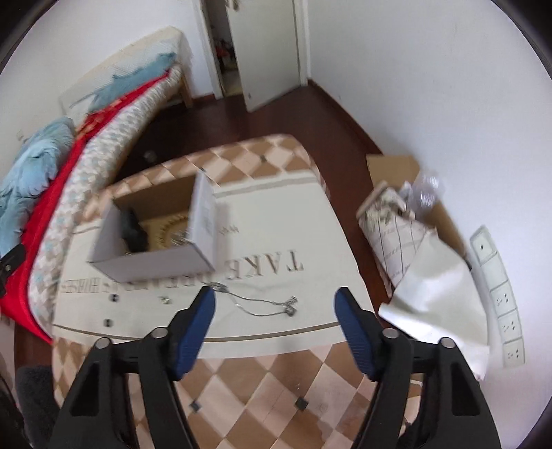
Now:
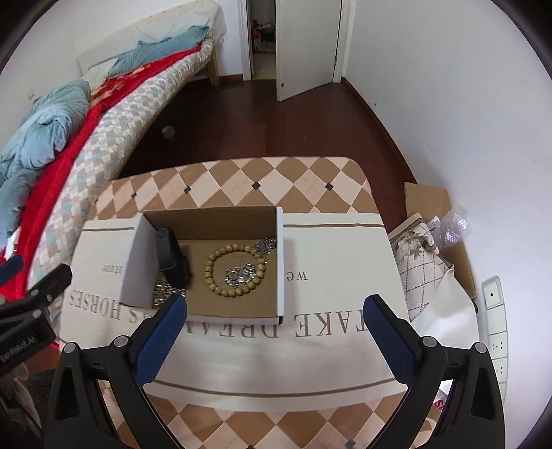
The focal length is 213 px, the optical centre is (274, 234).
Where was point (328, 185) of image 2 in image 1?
[262, 158]
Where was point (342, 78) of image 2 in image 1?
[309, 80]
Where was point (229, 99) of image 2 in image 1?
[204, 119]
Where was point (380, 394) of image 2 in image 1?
[326, 340]
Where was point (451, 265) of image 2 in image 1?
[433, 227]
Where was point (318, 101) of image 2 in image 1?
[286, 106]
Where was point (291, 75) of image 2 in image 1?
[256, 85]
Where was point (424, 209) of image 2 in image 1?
[393, 179]
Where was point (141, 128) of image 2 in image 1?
[121, 152]
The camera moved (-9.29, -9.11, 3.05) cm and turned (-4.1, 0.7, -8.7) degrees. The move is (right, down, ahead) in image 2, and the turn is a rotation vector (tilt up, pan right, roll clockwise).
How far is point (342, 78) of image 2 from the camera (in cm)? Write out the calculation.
Match in image 1: (309, 80)
Lens distortion: too large to triangulate
Depth: about 158.1 cm
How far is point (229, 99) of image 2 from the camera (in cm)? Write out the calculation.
Match in image 1: (204, 119)
Lens distortion: too large to triangulate
Depth: about 140.6 cm
